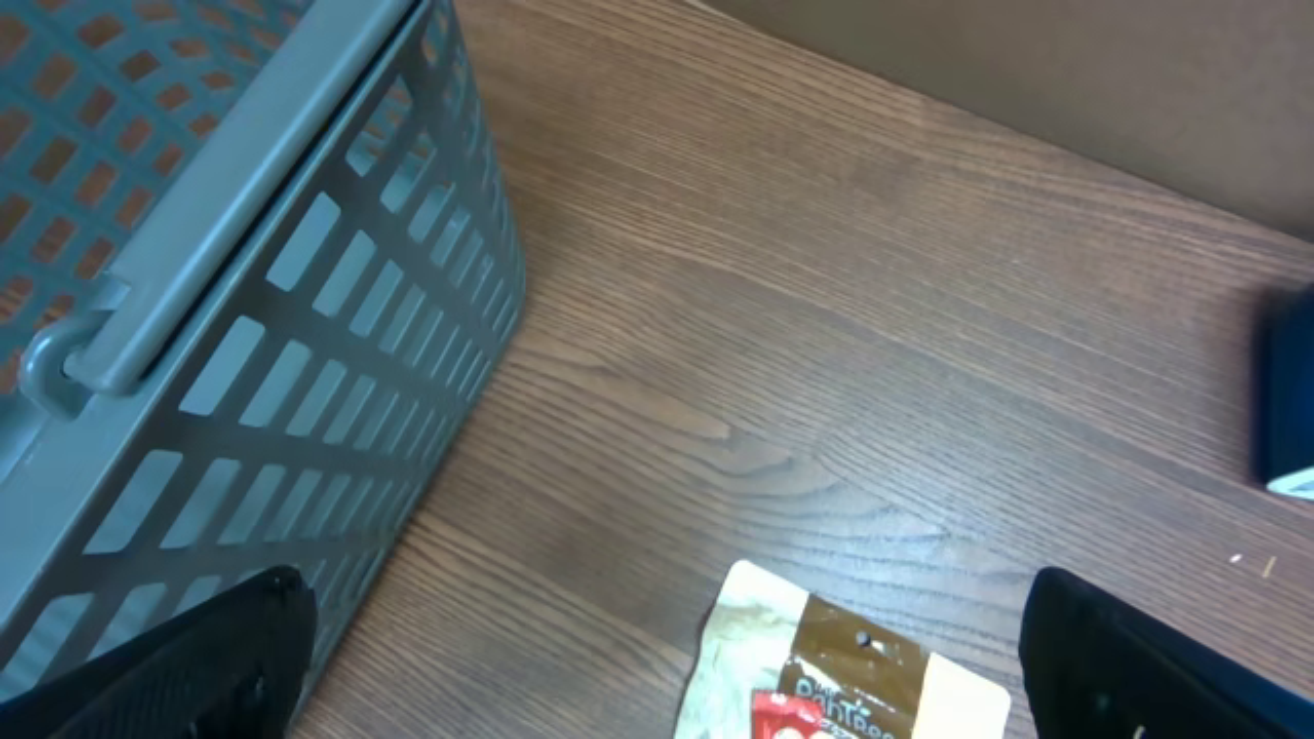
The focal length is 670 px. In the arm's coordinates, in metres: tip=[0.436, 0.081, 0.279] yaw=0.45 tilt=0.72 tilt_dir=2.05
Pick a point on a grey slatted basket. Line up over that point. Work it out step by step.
Grey slatted basket: pixel (249, 372)
Going straight down, the gripper lands at: (668, 568)
Error right in the image ≈ -0.107 m
Error up in the image ≈ 0.052 m
Image right, in the arm's axes = (cos(yaw), sin(yaw)) = (cos(0.45), sin(0.45)) = (0.900, 0.435)
Image up, in the arm's axes = (-sin(yaw), cos(yaw)) = (-0.435, 0.900)
Move = error right × image right + error up × image up = -0.107 × (0.900, 0.435) + 0.052 × (-0.435, 0.900) = (-0.119, 0.000) m
Target = tip + move = (0.436, 0.081) + (-0.119, 0.000) = (0.317, 0.081) m
Distance to move = √((-0.119)² + 0.000²) = 0.119 m
Lined up already (within 0.02 m)? 0.119 ≥ 0.02, so no
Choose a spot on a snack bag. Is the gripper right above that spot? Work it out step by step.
Snack bag: pixel (791, 647)
Going straight down, the gripper lands at: (668, 568)
Error right in the image ≈ 0.065 m
Error up in the image ≈ -0.040 m
Image right, in the arm's axes = (cos(yaw), sin(yaw)) = (cos(0.45), sin(0.45)) = (0.900, 0.435)
Image up, in the arm's axes = (-sin(yaw), cos(yaw)) = (-0.435, 0.900)
Move = error right × image right + error up × image up = 0.065 × (0.900, 0.435) + (-0.040) × (-0.435, 0.900) = (0.076, -0.008) m
Target = tip + move = (0.436, 0.081) + (0.076, -0.008) = (0.512, 0.073) m
Distance to move = √(0.076² + (-0.008)²) = 0.076 m
Lined up (within 0.02 m)? 0.076 ≥ 0.02, so no
